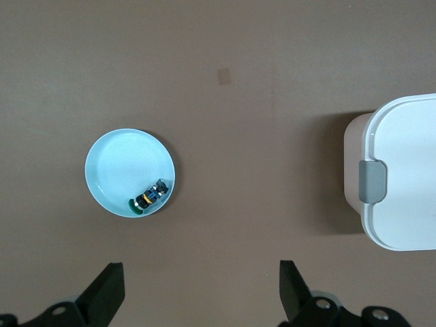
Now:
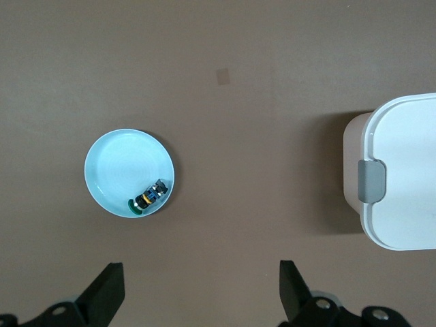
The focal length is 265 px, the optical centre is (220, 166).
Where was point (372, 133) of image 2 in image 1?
[373, 134]
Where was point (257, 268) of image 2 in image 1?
[257, 268]
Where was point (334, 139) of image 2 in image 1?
[334, 140]
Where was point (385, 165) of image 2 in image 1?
[386, 165]
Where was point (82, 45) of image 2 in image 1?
[83, 45]
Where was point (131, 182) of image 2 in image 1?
[132, 182]
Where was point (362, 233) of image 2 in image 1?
[362, 233]
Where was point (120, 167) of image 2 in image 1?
[120, 167]
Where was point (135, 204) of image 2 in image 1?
[136, 204]
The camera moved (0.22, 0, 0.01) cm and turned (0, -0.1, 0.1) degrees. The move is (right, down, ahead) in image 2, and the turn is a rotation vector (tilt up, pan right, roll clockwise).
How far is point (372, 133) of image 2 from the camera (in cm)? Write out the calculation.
Match in image 1: (373, 134)
Lens distortion: small
With the camera's turn undone = (373, 134) rotated by (0, 0.1, -0.1) degrees = (374, 134)
Disparity in x = 374 − 372 = 2 px, too small to triangulate
Depth by eye ≈ 37.9 cm
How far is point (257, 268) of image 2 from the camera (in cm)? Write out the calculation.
Match in image 1: (257, 268)
Lens distortion: small
With the camera's turn undone = (257, 268) rotated by (0, 0.1, -0.1) degrees = (258, 268)
Disparity in x = 258 − 257 = 1 px, too small to triangulate
Depth by eye ≈ 58.2 cm
